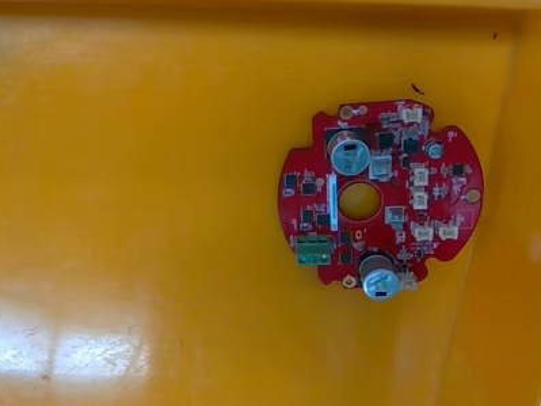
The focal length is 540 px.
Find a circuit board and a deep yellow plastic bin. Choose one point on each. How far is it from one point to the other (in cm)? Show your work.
Circuit board: pixel (427, 192), depth ~ 23.6 cm
Deep yellow plastic bin: pixel (106, 45), depth ~ 22.6 cm
Gap across the image ~ 15.4 cm
Depth gap = 23.6 - 22.6 = 1.0 cm
Distance = sqrt(gap across the image**2 + depth gap**2) = sqrt(15.4**2 + 1.0**2) = 15.4 cm
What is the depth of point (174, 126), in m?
0.238
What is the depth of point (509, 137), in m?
0.236
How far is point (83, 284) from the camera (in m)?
0.264
